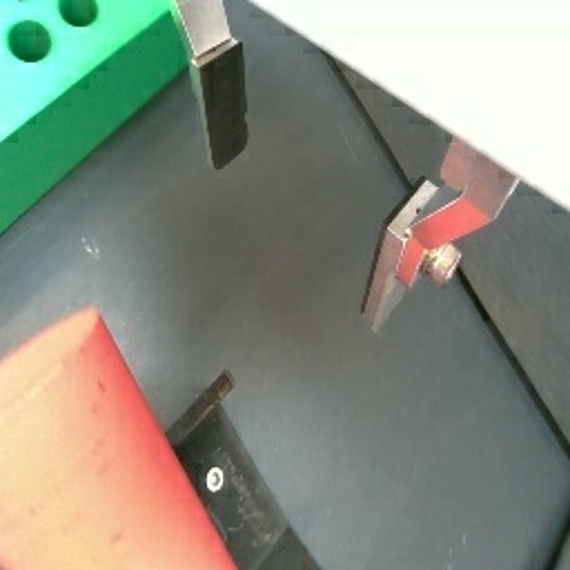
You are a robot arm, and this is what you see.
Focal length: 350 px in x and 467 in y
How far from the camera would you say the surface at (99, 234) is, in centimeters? 22
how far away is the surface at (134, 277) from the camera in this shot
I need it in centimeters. 22
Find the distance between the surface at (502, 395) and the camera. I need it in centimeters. 28
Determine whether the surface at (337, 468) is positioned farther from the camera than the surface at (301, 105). nope
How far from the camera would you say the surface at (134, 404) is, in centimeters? 12
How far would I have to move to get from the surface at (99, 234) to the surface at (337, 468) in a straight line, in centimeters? 19
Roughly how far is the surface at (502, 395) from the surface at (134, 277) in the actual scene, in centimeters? 29
